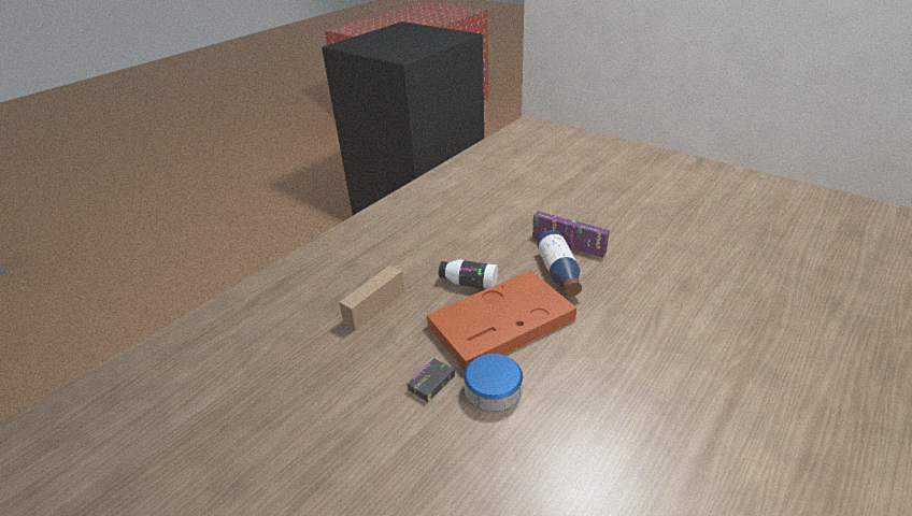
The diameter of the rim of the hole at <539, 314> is 3 centimetres.
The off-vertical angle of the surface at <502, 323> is 90 deg.
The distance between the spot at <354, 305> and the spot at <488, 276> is 24 centimetres.
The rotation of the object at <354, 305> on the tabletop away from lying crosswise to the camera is 52 deg.
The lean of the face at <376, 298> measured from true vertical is 1 deg.
